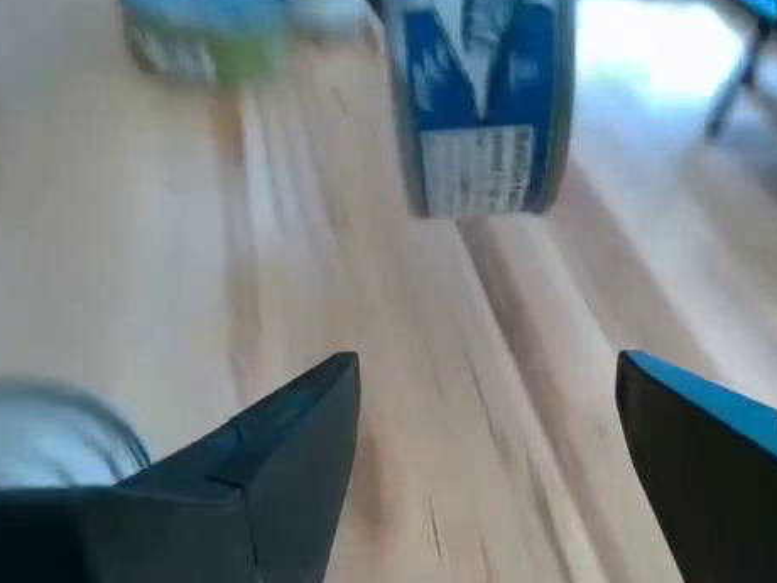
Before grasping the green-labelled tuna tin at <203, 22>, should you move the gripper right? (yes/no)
no
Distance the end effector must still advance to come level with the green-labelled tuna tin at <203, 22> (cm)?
19.7 cm
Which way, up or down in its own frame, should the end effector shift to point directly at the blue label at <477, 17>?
up
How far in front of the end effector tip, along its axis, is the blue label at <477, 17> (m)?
0.013 m
